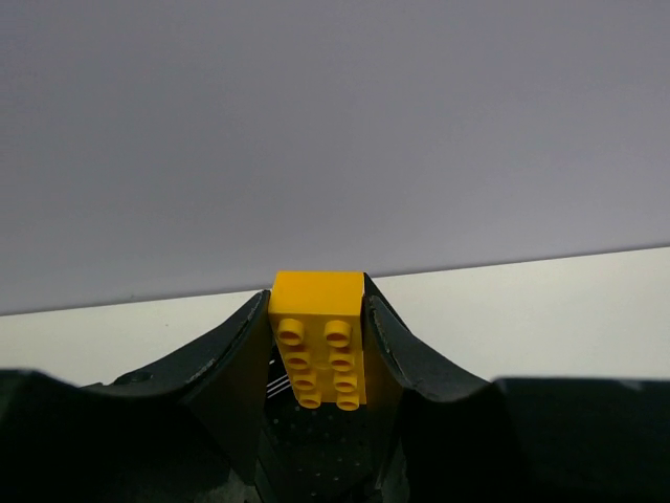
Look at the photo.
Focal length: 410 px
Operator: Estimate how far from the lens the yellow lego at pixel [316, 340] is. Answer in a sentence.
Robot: Looking through the camera, the yellow lego at pixel [316, 340] is about 138 millimetres away.
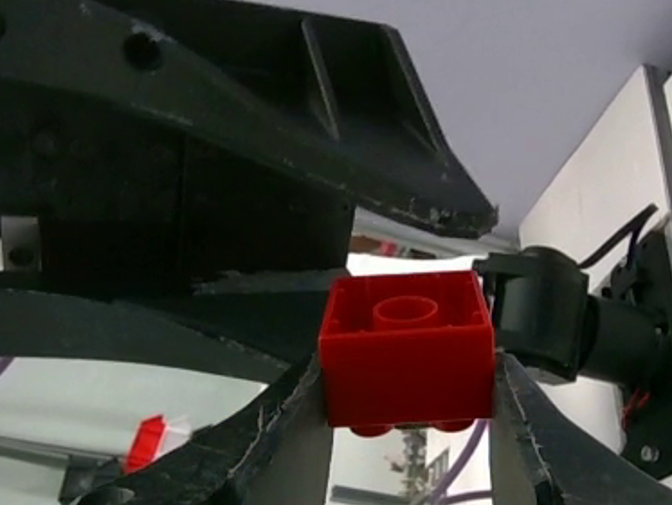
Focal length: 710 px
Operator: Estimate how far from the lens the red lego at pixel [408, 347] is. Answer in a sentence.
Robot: Looking through the camera, the red lego at pixel [408, 347] is about 126 millimetres away.
